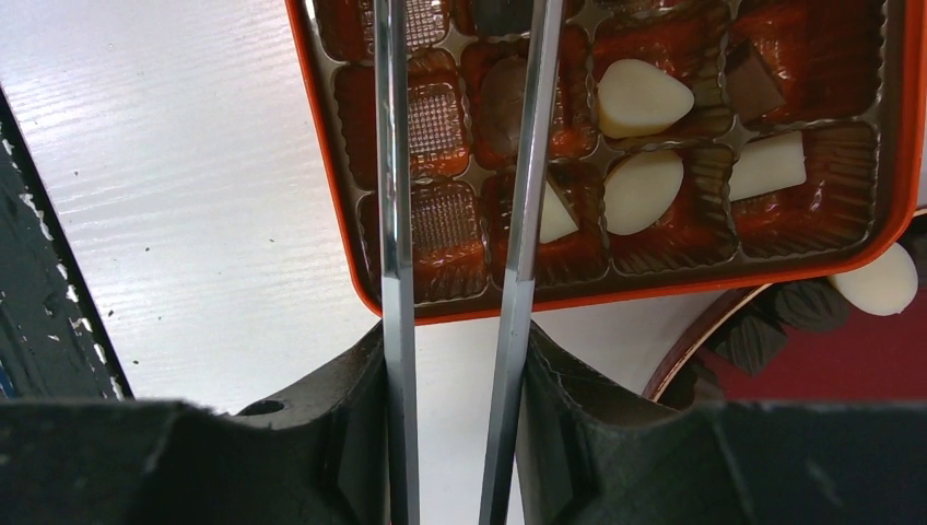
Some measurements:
Prompt: Placing a thin print of this photo face down on a lightbox and looking down through the paper, which side would the dark chocolate seen at x=754, y=90 appear on: left or right?
[1] left
[2] right
Response: [1]

Prompt: To centre the dark chocolate seen at x=754, y=90 in the frame, would a right or left pan of the camera help?
[1] left
[2] right
Response: [2]

